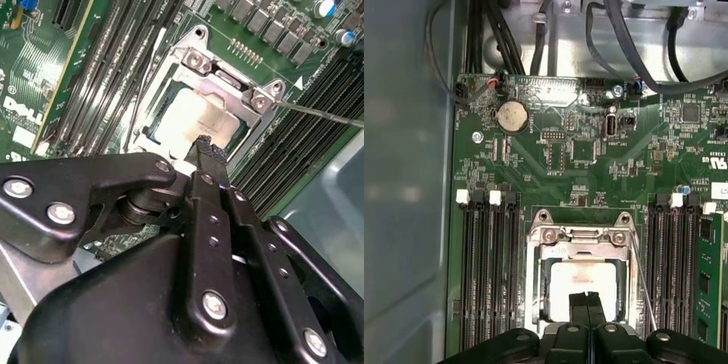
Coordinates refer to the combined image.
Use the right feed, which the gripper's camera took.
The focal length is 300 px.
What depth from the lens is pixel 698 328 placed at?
0.187 meters

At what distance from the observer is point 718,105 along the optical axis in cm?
20.1

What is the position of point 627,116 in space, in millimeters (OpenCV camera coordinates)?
(56, -45, 203)

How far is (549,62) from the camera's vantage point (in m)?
0.222

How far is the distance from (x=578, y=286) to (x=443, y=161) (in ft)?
0.394

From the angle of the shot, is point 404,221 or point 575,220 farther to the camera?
point 575,220

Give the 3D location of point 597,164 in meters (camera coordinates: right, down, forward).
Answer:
(0.036, -0.012, 0.204)

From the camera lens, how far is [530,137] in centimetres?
20.7

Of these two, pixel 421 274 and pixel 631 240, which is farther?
pixel 631 240

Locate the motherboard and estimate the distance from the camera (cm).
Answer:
[577, 152], 20.5 cm

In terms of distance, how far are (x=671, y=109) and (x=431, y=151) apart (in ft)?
0.522

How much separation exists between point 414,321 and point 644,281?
141 mm

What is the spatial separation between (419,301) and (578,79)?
170 millimetres

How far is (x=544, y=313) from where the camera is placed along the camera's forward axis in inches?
7.81

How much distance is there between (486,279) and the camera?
7.99 inches

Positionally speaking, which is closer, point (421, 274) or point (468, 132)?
point (421, 274)

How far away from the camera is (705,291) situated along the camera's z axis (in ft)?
0.588

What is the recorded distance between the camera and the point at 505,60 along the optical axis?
8.65 inches
